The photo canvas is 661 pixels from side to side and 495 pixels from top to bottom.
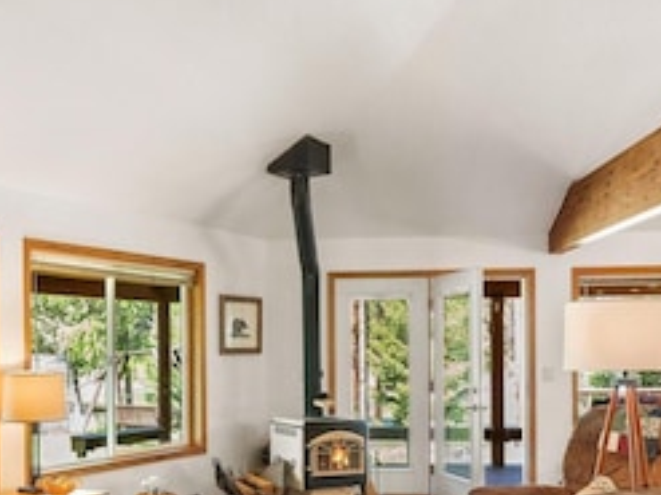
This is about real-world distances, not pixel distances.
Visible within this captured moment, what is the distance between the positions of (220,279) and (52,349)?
1747 millimetres

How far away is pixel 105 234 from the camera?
17.9ft

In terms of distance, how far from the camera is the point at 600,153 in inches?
251

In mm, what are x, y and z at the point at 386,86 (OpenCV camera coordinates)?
(343, -1070, 5629)

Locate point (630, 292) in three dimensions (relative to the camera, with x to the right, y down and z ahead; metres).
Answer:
(2.67, 0.47, 7.49)

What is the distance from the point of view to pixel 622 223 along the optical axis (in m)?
6.02

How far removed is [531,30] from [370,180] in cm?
182

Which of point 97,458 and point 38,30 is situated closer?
point 38,30

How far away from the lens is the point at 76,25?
386 centimetres

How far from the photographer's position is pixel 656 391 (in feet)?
23.6

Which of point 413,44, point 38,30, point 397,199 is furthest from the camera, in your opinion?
point 397,199

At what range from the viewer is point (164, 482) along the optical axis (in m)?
5.66

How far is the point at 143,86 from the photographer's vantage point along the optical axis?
14.7ft

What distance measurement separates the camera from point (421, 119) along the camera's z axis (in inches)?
235

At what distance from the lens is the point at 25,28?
372 centimetres

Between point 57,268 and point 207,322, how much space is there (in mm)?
1496

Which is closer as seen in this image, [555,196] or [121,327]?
[121,327]

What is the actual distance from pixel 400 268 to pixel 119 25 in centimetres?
385

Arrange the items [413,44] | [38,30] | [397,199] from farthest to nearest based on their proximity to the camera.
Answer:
[397,199] → [413,44] → [38,30]

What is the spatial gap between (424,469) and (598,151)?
2.99 meters

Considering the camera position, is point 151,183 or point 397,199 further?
point 397,199

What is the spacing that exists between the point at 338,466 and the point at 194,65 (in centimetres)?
317

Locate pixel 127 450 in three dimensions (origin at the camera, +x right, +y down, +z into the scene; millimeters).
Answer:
(-1570, 1564, 5606)
